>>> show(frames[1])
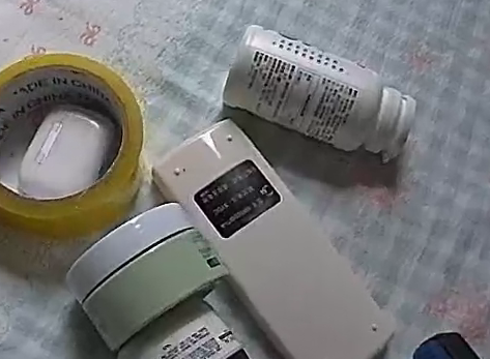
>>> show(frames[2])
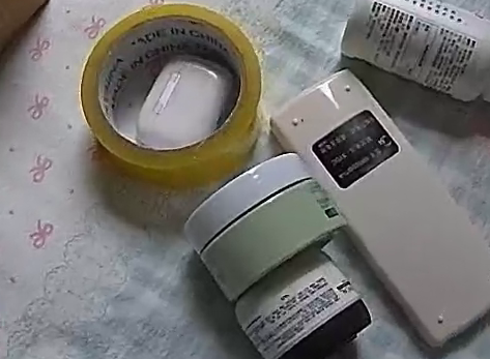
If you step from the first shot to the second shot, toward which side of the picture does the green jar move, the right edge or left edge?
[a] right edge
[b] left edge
[a] right edge
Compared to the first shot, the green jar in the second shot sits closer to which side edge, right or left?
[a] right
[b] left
[a] right
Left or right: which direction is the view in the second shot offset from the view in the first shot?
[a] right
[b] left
[b] left
